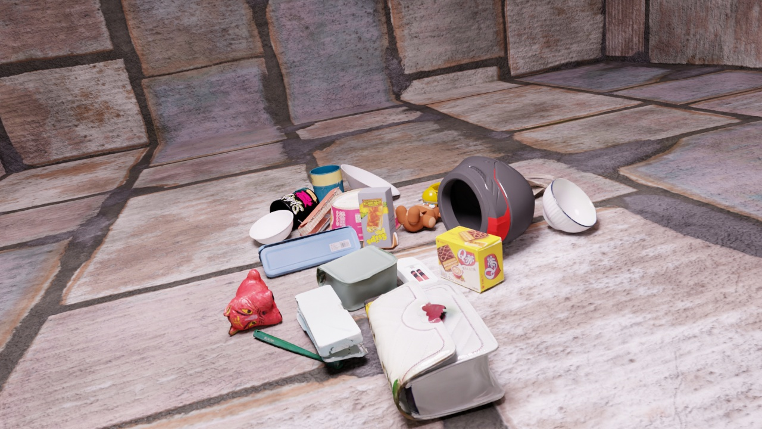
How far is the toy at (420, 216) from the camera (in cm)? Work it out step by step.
Endpoints: (396, 219), (440, 216)
Physical span ≈ 10.0 cm
Span in pixels = sqrt((440 - 396)^2 + (219 - 216)^2) = 44 px
Focal length ≈ 550 px
Distance from the camera = focal length * physical span / span in pixels = 550 * 10.0 / 44 = 125.0 cm
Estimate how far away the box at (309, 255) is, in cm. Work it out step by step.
Endpoints: (261, 263), (358, 239)
Physical span ≈ 21.0 cm
Span in pixels = sqrt((358 - 261)^2 + (263 - 239)^2) = 100 px
Distance from the camera = focal length * physical span / span in pixels = 550 * 21.0 / 100 = 115.5 cm
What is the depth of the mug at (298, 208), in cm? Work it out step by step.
Endpoints: (318, 199), (292, 229)
Physical span ≈ 9.7 cm
Span in pixels = sqrt((318 - 292)^2 + (229 - 199)^2) = 40 px
Distance from the camera = focal length * physical span / span in pixels = 550 * 9.7 / 40 = 133.4 cm
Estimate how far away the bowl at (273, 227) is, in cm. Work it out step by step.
Endpoints: (249, 234), (293, 221)
Physical span ≈ 10.9 cm
Span in pixels = sqrt((293 - 249)^2 + (234 - 221)^2) = 46 px
Distance from the camera = focal length * physical span / span in pixels = 550 * 10.9 / 46 = 130.3 cm
